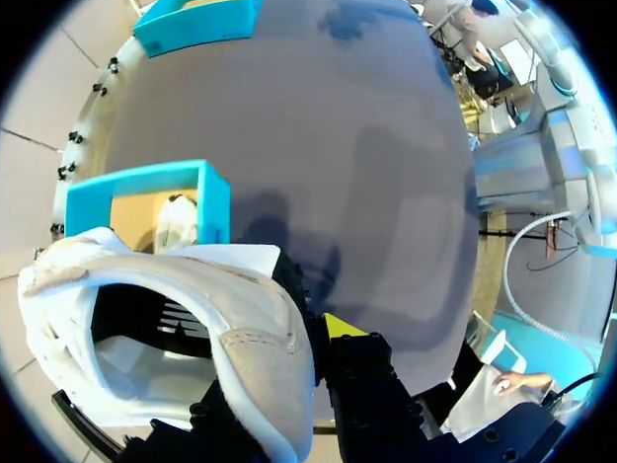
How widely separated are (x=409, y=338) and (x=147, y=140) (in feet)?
2.46

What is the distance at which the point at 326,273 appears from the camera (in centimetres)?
38.2

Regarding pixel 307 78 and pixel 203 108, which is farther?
pixel 307 78

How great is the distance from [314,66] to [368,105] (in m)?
0.15

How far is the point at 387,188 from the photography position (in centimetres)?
40.1

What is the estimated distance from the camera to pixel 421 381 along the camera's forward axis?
0.44 m

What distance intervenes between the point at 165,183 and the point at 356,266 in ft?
1.21

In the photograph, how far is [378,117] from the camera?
397 mm

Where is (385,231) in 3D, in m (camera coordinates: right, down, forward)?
(0.155, 0.000, 0.402)

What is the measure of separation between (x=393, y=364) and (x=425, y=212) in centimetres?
38.2

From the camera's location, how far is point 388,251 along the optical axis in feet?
1.33

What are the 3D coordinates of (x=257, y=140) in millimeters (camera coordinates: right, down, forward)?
(-95, -169, 355)

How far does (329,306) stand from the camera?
384mm

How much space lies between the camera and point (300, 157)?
1.213 feet

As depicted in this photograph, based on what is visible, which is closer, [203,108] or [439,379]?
[203,108]

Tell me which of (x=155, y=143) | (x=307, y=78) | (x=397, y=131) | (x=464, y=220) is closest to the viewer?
(x=155, y=143)

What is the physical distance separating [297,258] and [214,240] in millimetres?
160

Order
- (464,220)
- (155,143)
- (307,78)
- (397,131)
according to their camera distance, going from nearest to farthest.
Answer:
(155,143)
(307,78)
(397,131)
(464,220)

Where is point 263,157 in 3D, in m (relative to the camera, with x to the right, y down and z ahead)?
(-0.082, -0.135, 0.357)

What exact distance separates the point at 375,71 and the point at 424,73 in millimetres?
204

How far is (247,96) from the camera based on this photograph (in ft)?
1.14

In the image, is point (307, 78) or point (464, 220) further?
point (464, 220)

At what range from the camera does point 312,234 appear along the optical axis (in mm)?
376
